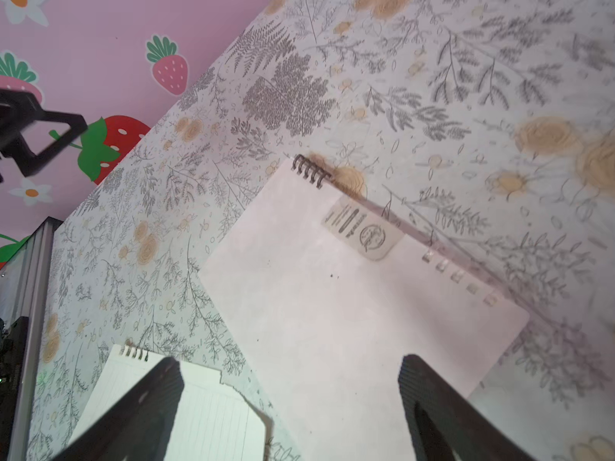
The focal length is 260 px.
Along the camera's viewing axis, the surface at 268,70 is 35.7 cm out.
